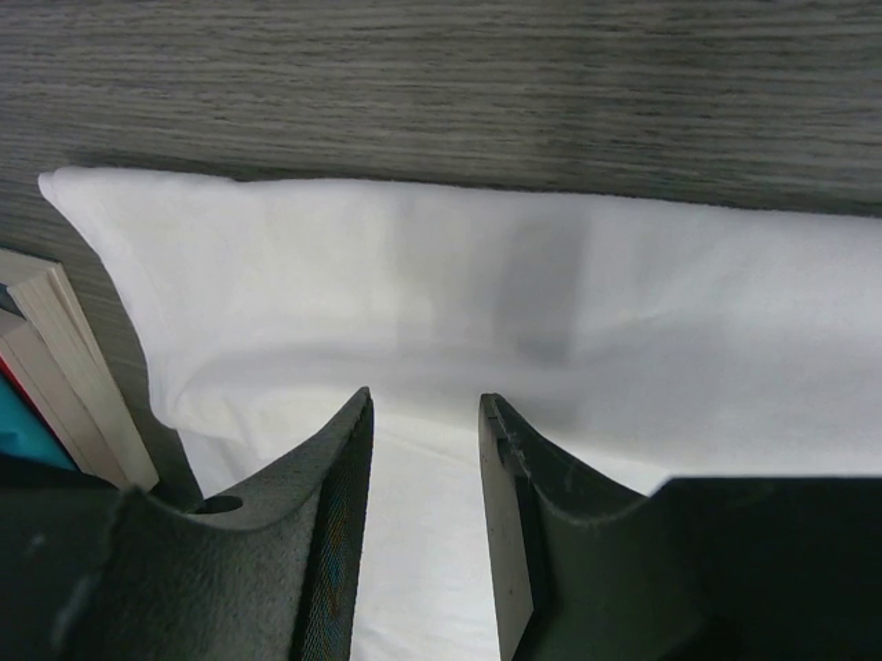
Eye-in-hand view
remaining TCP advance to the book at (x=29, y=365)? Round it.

6 cm

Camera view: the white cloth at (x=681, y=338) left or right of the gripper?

right

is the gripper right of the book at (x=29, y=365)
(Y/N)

Y

